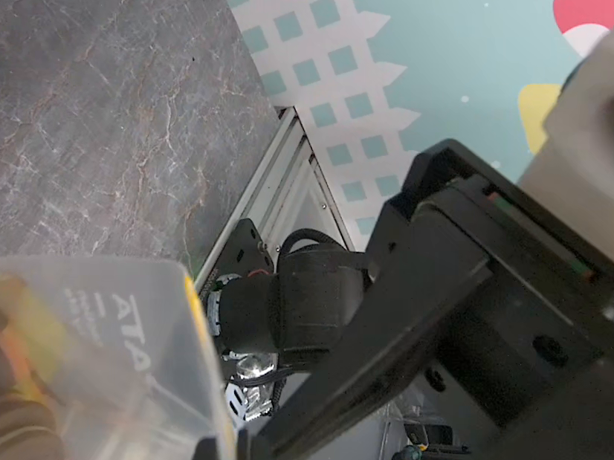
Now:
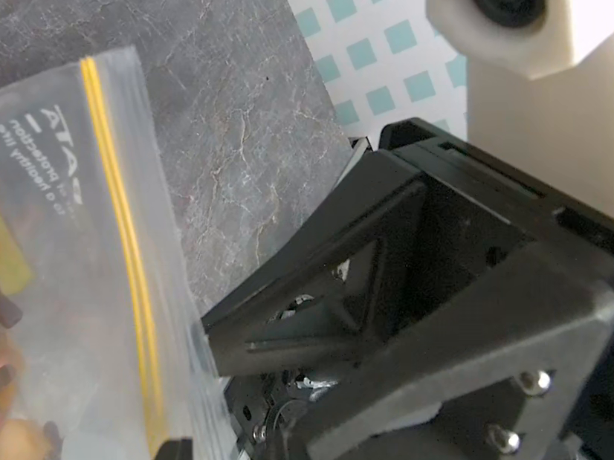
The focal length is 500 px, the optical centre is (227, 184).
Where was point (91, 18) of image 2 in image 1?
[2, 18]
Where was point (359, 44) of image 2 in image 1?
[286, 17]
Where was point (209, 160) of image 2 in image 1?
[135, 153]
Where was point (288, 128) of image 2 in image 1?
[215, 108]
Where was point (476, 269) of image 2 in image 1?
moved
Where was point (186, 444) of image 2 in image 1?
moved
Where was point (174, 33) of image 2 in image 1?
[94, 22]
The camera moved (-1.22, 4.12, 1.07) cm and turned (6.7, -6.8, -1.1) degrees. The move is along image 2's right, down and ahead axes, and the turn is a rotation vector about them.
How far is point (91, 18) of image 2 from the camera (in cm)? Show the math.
Match in image 1: (2, 18)
Lens distortion: small, but non-square pixels can throw off triangulation
Depth ≈ 33.7 cm
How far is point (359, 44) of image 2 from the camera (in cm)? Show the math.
Match in image 1: (286, 17)
Lens distortion: small, but non-square pixels can throw off triangulation
Depth ≈ 60.2 cm
